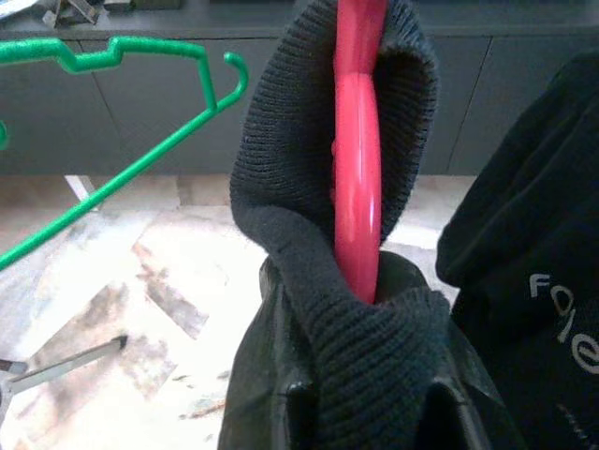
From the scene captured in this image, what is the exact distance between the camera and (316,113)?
9.0 centimetres

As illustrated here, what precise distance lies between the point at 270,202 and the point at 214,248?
975 mm

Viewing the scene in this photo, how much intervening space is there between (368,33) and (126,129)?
879mm

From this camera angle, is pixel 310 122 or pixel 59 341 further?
pixel 59 341

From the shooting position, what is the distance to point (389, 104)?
7.8cm

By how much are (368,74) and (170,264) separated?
3.311 ft

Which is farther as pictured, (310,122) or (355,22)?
(310,122)

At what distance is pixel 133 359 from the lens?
2.739ft

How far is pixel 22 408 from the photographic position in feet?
2.525

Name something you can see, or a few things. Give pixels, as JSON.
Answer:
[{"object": "red hanger", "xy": [357, 150]}]

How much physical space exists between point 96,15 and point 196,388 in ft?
2.461

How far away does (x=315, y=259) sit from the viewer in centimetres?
6.7

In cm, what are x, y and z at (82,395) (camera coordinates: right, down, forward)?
(-45.8, 34.9, 78.7)

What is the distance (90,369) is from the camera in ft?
2.692

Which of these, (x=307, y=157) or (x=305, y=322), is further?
(x=307, y=157)

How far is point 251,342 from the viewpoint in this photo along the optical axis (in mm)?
67

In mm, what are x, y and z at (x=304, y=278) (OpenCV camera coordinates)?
(0, 9, 63)

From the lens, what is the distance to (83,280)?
0.966 meters
